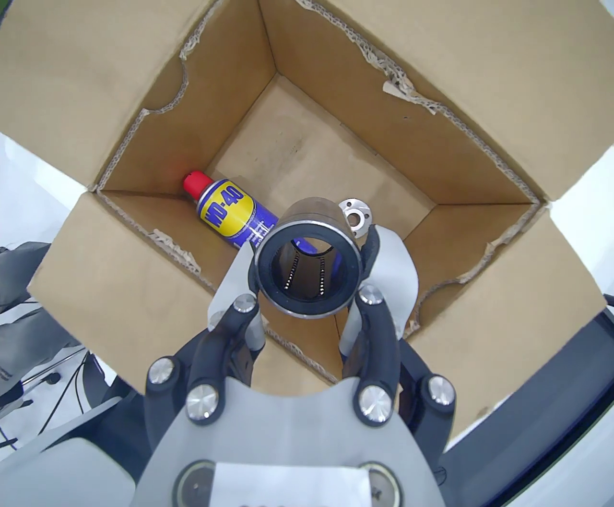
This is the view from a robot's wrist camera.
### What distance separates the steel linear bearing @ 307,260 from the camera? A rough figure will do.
Roughly 6 in.

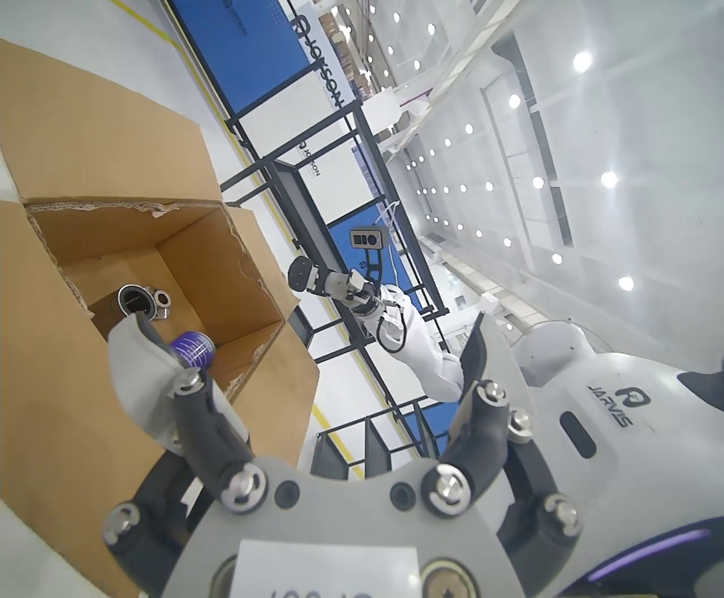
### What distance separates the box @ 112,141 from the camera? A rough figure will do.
Roughly 10 in.

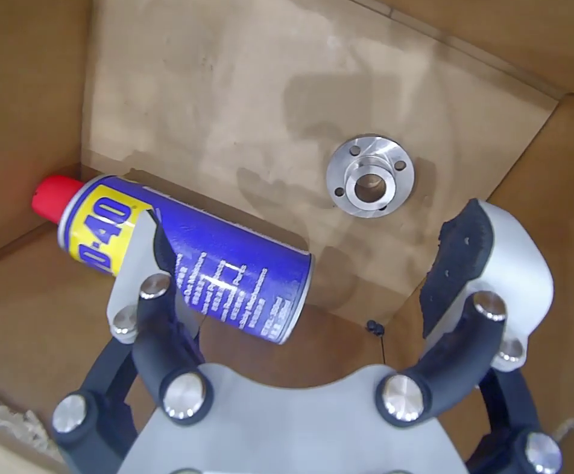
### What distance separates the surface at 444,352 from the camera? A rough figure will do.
Roughly 3 in.

